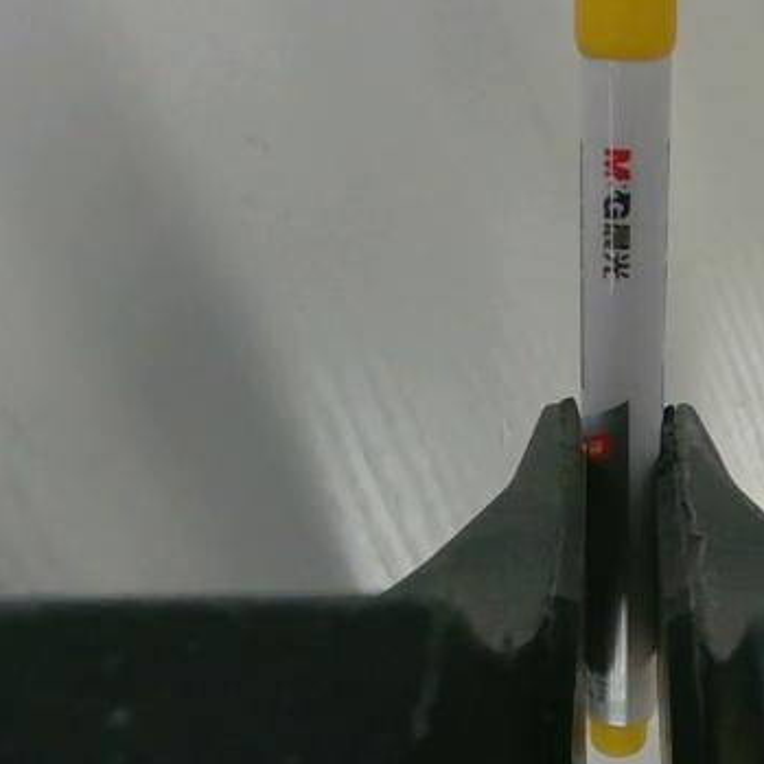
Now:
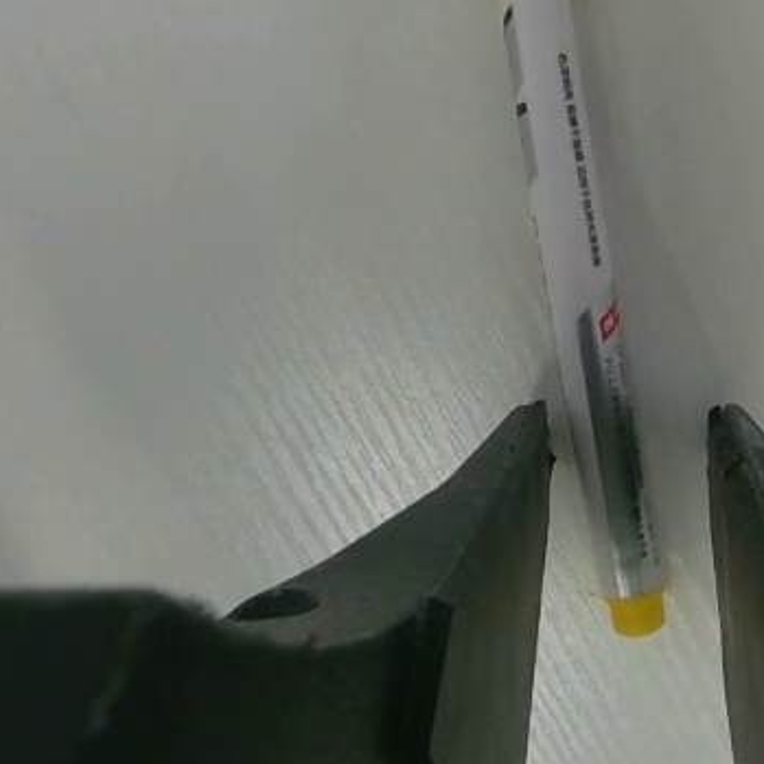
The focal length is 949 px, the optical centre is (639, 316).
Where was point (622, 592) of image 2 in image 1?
moved
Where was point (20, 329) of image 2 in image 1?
[284, 155]
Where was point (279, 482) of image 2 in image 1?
[485, 298]
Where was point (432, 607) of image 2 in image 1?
on the gripper
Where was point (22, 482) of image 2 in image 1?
[268, 286]
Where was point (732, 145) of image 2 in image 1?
out of view
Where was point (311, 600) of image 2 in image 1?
on the gripper
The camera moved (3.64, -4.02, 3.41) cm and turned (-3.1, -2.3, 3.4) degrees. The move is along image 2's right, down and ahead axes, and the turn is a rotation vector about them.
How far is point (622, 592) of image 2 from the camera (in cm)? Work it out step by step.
In image 1: it moved, so can't triangulate
Depth by eye ≈ 15.1 cm
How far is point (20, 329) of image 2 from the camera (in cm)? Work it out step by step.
In image 1: (284, 155)
Lens distortion: small
Corrected for the turn = (284, 155) rotated by (3.1, 2.3, -3.4) degrees = (313, 125)
Parallax in x = 313 - 20 = 293 px
Pixels from centre = 313 - 639 = -326 px
Depth = (focal length * move right - pixels from centre * move ahead) / parallax = (949 * 3.64 - (-326) * 3.41) / 293 = (3454.36 - (-1111.66)) / 293 = 4566.02 / 293 = 15.6 cm
